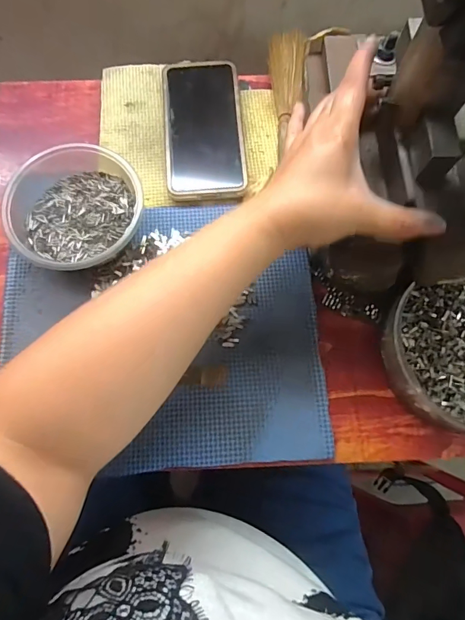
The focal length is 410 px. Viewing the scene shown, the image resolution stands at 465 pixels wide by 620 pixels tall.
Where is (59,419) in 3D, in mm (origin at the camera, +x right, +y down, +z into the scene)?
(-98, 62, 230)

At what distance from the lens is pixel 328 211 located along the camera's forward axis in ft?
0.885

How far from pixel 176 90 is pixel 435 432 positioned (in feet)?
1.320

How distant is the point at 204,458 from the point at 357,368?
0.502 ft

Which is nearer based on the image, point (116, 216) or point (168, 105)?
point (116, 216)

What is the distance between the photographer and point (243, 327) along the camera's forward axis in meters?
0.356

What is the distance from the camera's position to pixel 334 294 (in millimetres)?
374

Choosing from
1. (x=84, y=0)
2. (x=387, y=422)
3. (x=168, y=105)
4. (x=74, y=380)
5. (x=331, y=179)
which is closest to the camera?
(x=74, y=380)

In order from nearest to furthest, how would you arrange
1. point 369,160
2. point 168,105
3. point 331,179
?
point 331,179, point 369,160, point 168,105

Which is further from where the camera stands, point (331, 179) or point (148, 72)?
point (148, 72)

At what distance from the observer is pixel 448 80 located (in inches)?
9.54

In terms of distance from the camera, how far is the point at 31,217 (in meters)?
0.354

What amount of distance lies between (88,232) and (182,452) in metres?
0.202

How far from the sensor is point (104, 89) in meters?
0.427

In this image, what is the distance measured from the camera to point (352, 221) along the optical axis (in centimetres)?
27.2

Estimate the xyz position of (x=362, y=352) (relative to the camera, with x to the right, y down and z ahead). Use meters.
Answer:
(0.114, 0.037, 0.369)

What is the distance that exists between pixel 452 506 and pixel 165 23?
88.6 centimetres

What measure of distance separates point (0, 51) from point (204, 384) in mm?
622

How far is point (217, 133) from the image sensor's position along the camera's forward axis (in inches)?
15.78

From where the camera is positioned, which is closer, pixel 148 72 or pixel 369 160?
pixel 369 160

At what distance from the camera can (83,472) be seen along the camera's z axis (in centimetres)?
24.3

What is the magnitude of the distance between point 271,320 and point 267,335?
1.3 centimetres

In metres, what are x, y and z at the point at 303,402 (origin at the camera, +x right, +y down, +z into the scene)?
(0.059, 0.076, 0.345)
